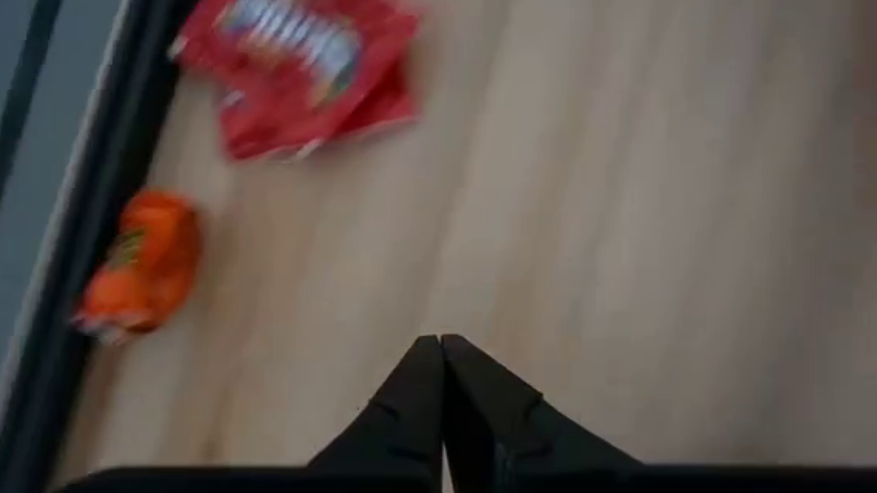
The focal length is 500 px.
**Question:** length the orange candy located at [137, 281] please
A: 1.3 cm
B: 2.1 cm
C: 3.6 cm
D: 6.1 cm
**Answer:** D

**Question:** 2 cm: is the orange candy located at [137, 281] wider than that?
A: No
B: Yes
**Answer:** B

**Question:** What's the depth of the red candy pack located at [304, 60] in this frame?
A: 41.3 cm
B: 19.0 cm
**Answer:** B

